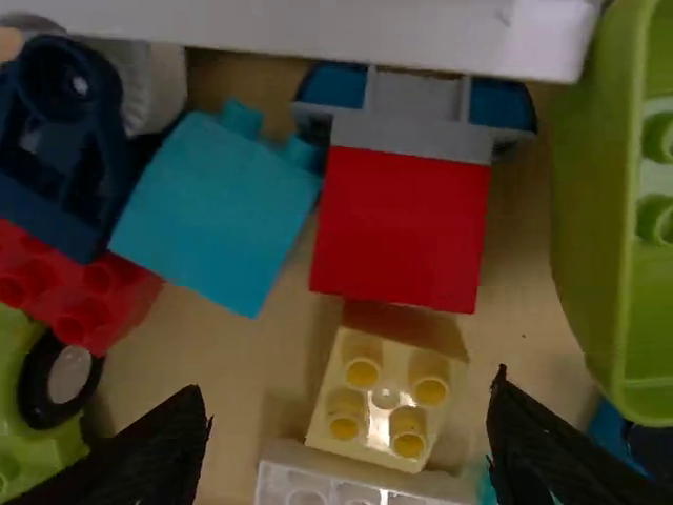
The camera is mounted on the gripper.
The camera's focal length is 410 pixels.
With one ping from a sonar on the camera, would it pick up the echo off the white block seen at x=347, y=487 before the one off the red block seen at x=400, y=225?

No.

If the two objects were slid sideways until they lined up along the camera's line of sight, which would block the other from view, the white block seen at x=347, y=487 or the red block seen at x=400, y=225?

The red block.

